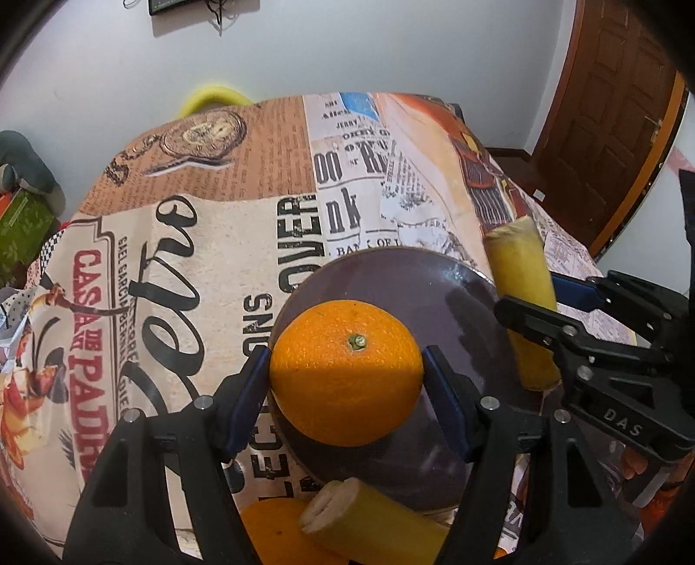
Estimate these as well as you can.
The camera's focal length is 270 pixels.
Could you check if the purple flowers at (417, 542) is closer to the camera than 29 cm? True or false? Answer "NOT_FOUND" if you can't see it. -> NOT_FOUND
